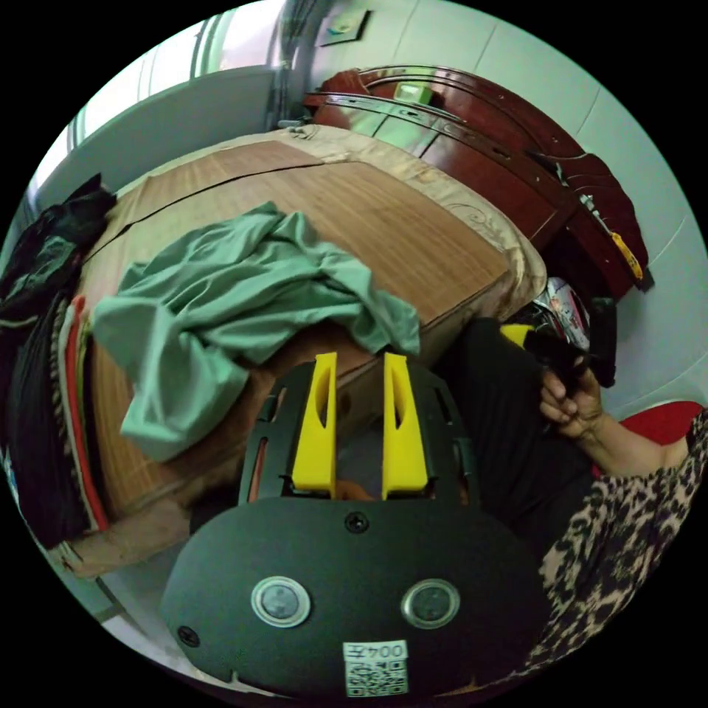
The bamboo mat at 383,214 lies at roughly 49.2 cm from the camera.
Measured in 3D, the distance from the bamboo mat at 383,214 to the cyan t-shirt at 243,295 is 45.8 cm.
Between the point at 240,206 and the cyan t-shirt at 243,295, the one that comes first in depth is the cyan t-shirt at 243,295.
Looking at the point at 281,469 and the point at 384,225, what sits nearer the lens is the point at 281,469.
